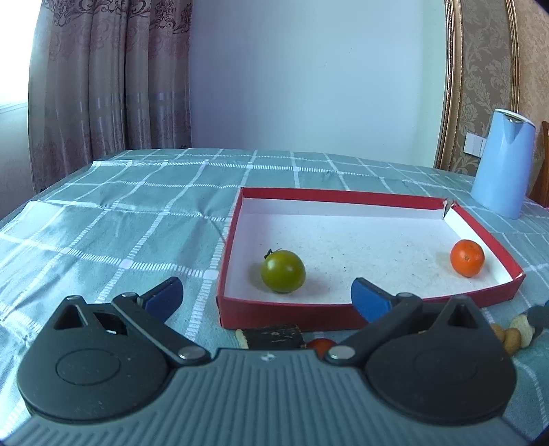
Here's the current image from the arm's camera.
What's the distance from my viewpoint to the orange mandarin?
Roughly 21.0 cm

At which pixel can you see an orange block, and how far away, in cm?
No orange block in view, so I can't say.

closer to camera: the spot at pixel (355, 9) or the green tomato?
The green tomato

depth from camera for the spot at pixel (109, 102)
Roughly 71.0 cm

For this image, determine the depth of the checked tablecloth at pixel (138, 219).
Roughly 29.8 cm

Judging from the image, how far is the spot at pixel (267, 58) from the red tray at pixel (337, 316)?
Roughly 118.0 cm

